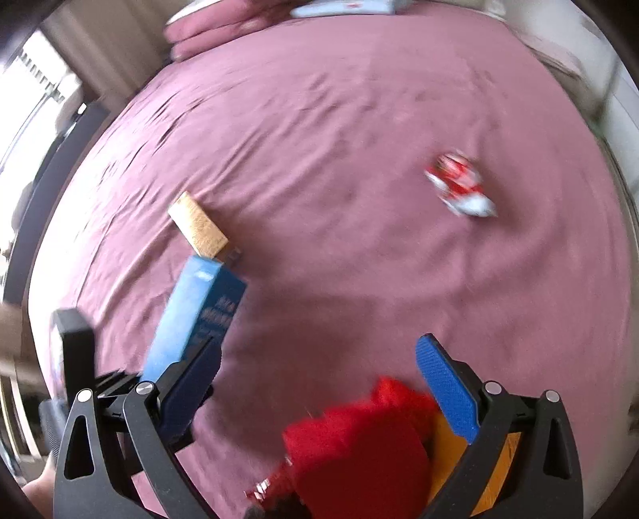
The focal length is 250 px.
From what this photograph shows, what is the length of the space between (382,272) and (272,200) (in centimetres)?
15.4

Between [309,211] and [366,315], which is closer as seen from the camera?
[366,315]

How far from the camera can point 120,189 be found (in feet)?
1.386

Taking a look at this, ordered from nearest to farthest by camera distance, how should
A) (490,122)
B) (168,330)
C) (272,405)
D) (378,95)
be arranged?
(168,330) → (272,405) → (490,122) → (378,95)

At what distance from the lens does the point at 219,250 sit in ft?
0.777

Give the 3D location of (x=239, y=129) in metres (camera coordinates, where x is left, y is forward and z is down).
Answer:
(0.136, 0.357, -0.237)

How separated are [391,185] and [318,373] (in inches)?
8.13

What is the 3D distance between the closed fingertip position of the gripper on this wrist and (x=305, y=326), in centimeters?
9.7

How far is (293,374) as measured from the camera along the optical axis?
211 mm

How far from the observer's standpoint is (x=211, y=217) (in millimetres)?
300

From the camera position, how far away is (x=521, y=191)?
8.20 inches

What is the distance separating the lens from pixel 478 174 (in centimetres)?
22.7

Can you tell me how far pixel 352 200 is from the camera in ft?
0.839

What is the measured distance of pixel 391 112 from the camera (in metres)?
0.291

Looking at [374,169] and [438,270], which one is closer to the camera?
[438,270]

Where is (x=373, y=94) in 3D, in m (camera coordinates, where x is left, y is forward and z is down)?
(-0.089, 0.315, -0.279)

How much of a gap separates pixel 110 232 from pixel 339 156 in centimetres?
47.3

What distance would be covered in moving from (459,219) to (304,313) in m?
0.182

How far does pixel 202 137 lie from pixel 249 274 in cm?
32.1

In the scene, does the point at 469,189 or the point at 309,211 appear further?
the point at 309,211

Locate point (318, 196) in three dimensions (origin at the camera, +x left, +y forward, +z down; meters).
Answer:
(0.000, 0.268, -0.081)

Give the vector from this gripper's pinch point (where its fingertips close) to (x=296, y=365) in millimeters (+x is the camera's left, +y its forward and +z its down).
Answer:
(21, 84, 53)

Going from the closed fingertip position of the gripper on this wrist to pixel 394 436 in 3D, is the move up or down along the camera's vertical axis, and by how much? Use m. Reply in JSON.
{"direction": "down", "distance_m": 0.074}

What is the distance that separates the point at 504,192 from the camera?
8.41 inches

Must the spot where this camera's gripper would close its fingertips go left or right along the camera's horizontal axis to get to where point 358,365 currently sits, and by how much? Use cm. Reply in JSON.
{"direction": "right", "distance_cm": 3.4}

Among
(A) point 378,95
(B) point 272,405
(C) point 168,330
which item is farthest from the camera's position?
(A) point 378,95

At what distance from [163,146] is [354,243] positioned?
49.6 centimetres
